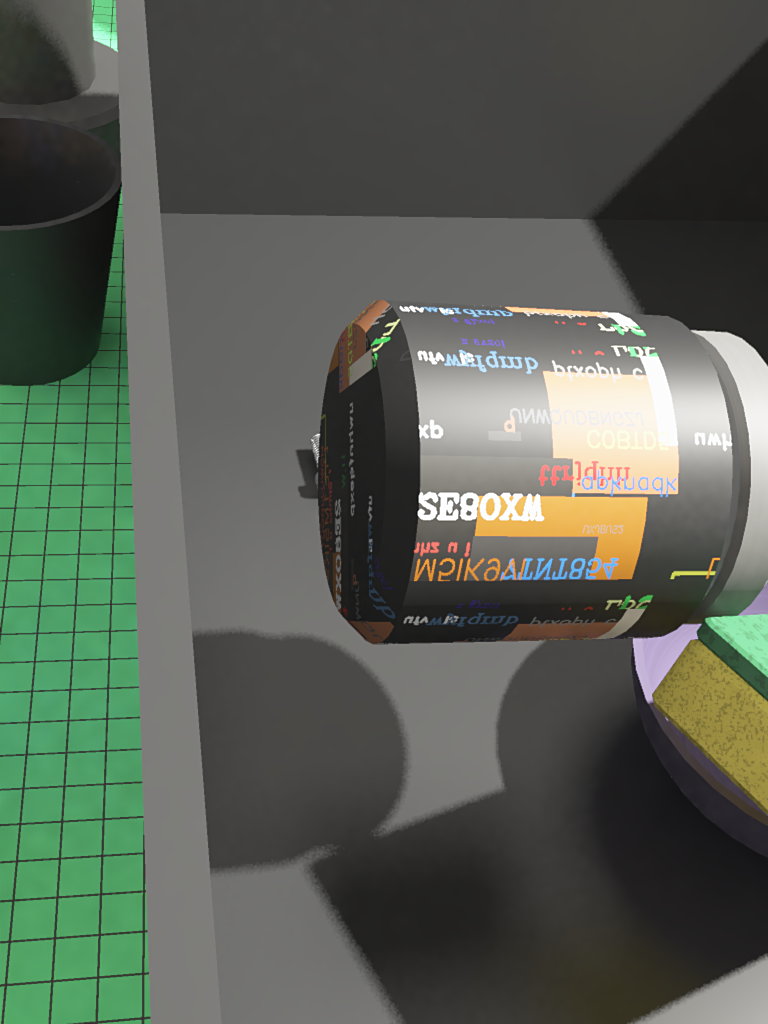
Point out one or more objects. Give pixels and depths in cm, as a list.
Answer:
- jar (540, 474): 25.5 cm

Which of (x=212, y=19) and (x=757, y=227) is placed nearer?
(x=212, y=19)

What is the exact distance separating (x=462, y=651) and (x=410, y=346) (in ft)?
0.602

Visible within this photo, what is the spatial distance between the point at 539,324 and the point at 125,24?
11.3 cm

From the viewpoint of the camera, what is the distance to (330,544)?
0.306 metres

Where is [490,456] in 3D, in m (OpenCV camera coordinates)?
(0.023, -0.012, 0.252)

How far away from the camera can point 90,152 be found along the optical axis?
1.592 feet

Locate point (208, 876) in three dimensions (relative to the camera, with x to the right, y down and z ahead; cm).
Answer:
(-1.7, 3.6, 11.5)

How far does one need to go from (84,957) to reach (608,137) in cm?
47.4

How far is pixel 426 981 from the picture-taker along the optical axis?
0.331 m

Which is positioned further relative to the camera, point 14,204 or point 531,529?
point 14,204

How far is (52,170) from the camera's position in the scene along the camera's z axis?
49.8 centimetres

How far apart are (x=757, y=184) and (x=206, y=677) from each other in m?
0.439

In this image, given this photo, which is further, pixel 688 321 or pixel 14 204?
pixel 688 321

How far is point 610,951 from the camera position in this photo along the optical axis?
1.129 feet

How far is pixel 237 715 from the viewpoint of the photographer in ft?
1.269

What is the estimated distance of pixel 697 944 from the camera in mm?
349

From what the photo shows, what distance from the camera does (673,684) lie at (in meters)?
0.291
